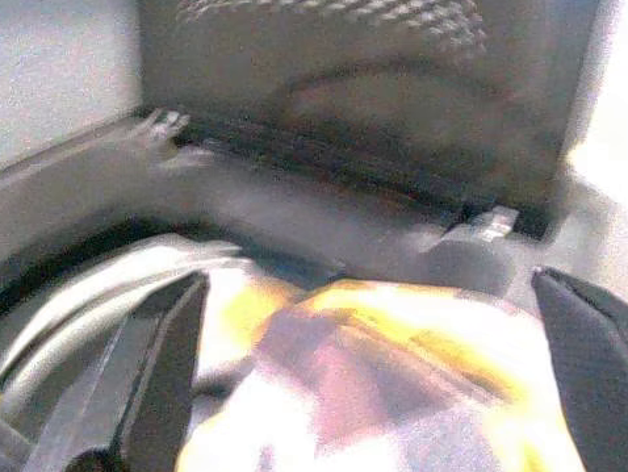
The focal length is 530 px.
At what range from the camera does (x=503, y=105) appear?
1.216ft

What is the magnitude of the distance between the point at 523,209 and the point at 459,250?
0.192ft

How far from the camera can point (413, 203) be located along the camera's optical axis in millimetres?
434

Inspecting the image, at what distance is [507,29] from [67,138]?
45.4 centimetres

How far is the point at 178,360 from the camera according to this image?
9.2cm

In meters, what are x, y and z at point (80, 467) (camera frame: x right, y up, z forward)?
(-0.029, -0.029, 0.067)

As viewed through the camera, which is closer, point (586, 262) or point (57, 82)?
point (586, 262)

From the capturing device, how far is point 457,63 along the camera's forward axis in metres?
0.38

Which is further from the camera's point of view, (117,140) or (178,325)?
(117,140)

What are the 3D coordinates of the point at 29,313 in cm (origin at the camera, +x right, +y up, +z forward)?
(-28.3, -7.7, 53.0)

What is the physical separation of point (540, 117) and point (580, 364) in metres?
0.32

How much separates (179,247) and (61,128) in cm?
19.9

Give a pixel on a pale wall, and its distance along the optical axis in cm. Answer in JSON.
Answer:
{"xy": [0, 54], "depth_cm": 56.6}

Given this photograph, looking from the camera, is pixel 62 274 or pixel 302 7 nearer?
pixel 302 7

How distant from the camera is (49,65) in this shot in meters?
0.60

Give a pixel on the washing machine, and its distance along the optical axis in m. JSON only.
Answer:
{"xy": [40, 204], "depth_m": 0.531}

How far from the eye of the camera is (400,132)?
0.43 m

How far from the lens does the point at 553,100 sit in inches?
14.74

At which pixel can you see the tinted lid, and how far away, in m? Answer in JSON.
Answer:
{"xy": [340, 54], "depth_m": 0.442}

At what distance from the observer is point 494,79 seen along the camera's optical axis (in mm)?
370
